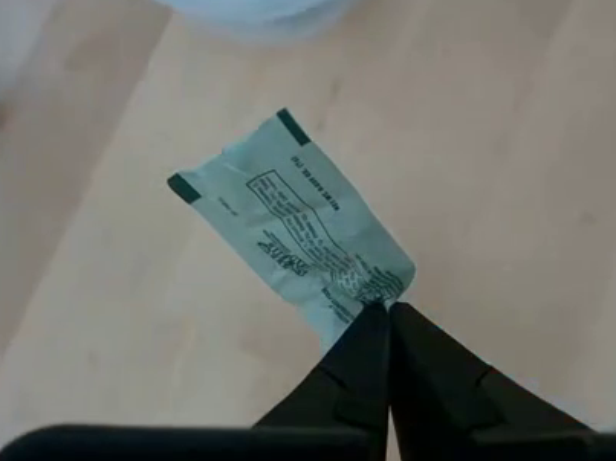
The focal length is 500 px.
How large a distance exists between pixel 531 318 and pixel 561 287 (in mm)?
15

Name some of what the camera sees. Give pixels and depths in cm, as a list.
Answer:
- pale green sachet [294,220]: 10.6 cm

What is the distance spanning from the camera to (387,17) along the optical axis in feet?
0.612

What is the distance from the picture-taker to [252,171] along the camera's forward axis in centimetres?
10.3

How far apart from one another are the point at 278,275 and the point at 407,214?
0.078 metres

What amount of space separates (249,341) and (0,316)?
9.5 cm

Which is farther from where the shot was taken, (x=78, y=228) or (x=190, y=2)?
(x=78, y=228)

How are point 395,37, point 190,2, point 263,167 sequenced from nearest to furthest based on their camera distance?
1. point 263,167
2. point 190,2
3. point 395,37

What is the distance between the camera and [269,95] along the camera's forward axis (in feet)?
0.613

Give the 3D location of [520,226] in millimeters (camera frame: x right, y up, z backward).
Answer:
(74, 1, -171)

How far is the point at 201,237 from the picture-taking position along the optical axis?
18.2cm

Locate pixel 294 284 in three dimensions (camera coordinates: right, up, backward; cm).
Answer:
(-0.3, -1.2, -11.2)

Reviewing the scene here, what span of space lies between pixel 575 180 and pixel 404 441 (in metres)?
0.128

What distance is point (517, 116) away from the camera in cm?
17.6

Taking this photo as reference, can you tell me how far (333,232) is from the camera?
0.356ft

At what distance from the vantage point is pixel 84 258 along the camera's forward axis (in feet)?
0.608

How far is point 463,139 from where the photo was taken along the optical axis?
0.177 m

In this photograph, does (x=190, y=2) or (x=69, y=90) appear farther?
(x=69, y=90)
